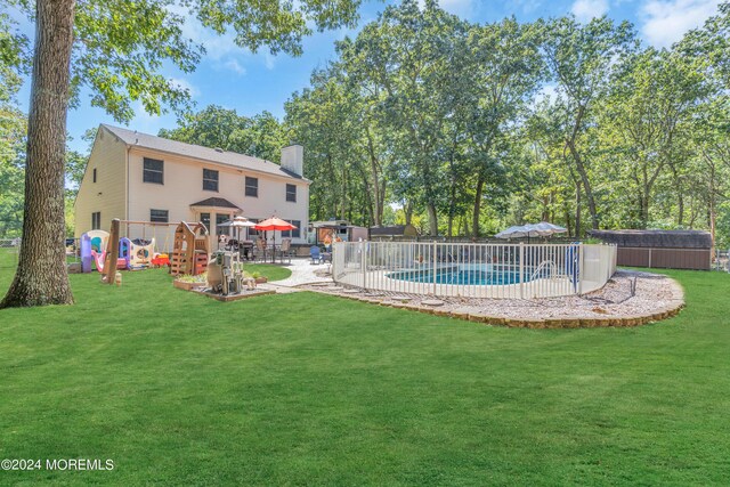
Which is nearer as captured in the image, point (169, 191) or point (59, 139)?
point (59, 139)

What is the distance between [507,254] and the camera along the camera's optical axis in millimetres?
8250

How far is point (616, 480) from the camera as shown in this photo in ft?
6.24

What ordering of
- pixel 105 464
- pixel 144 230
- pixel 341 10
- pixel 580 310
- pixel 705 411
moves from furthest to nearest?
pixel 144 230 > pixel 341 10 > pixel 580 310 > pixel 705 411 > pixel 105 464

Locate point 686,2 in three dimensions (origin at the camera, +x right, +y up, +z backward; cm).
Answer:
(1448, 1085, -1645)

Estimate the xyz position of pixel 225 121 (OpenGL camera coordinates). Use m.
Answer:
(-13.22, 11.55, -34.53)

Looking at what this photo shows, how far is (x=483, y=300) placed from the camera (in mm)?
7578

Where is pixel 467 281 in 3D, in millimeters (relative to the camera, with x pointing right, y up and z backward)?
(2348, -866, -8391)

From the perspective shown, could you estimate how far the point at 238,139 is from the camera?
33.3m

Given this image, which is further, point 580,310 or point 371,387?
point 580,310

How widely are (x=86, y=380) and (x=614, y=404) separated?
4491 millimetres

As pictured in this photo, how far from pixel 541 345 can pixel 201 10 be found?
1150 cm

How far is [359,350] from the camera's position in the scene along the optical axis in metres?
4.38

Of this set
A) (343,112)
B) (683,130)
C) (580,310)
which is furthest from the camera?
(343,112)

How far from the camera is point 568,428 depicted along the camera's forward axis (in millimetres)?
2477

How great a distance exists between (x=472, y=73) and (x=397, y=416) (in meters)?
22.9

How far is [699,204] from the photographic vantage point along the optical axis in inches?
1294

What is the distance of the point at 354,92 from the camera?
1032 inches

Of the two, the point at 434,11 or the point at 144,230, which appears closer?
the point at 144,230

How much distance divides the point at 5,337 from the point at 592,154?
28.7 meters

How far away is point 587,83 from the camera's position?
21.8m

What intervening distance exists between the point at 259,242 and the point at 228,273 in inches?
468

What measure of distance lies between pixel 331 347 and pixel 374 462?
2.49 m
